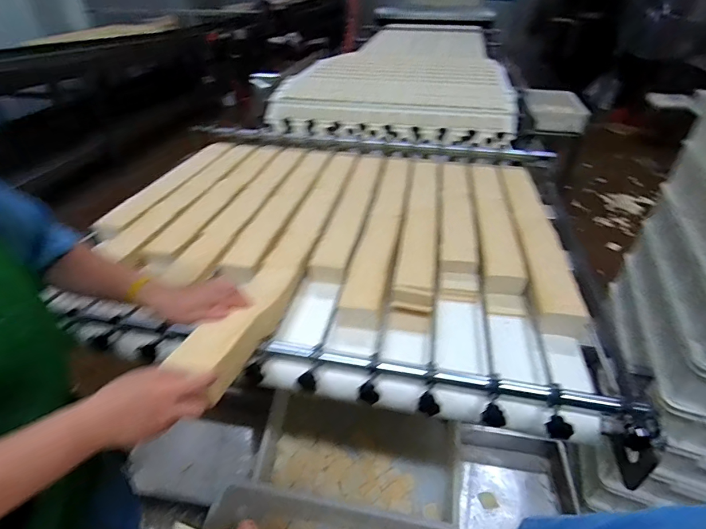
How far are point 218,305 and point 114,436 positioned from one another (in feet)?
0.823

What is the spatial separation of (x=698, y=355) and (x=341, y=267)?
32.23 inches

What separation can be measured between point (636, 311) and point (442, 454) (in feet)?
2.513

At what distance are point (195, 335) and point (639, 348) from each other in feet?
3.876

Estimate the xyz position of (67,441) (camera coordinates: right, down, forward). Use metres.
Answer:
(-0.298, 0.185, 0.411)

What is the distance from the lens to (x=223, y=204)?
1043mm

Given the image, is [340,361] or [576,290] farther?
[576,290]

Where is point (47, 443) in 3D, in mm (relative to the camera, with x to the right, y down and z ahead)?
(-314, 184, 404)

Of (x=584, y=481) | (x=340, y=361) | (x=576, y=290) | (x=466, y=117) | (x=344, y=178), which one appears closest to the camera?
(x=340, y=361)

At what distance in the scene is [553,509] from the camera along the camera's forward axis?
1.366 meters

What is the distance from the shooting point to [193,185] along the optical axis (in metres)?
1.133

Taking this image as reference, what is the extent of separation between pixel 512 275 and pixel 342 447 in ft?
3.208

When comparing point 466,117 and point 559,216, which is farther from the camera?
point 466,117

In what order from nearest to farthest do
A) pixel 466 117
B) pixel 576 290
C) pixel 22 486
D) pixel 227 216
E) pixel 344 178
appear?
pixel 22 486 < pixel 576 290 < pixel 227 216 < pixel 344 178 < pixel 466 117

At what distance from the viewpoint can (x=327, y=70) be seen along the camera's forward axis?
6.817ft

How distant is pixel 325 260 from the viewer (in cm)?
83.1

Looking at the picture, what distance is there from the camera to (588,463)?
1266mm

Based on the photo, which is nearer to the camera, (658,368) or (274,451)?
(658,368)

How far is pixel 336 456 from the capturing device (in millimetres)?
1417

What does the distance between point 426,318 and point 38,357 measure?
0.587 m

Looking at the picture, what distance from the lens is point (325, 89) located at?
202.6 cm

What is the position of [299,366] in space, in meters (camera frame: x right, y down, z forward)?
(-0.089, 0.170, 0.654)

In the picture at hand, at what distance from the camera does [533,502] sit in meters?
1.378
